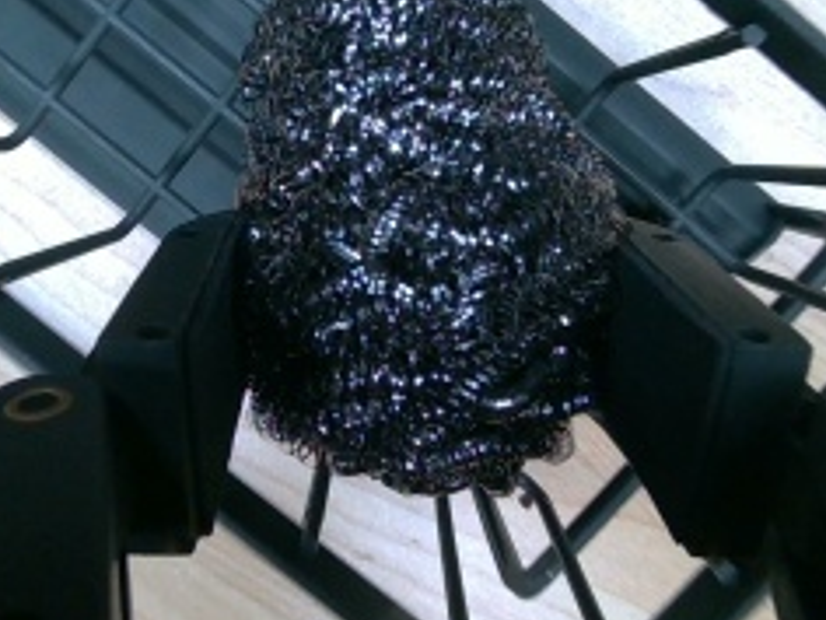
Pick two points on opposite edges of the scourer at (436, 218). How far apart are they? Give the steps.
Physical span ≈ 4.4 cm
Edges: (246, 218), (624, 218)
Span in the image = 624 - 246 = 378 px
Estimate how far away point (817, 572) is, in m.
0.067
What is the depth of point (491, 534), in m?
0.162
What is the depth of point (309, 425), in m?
0.084
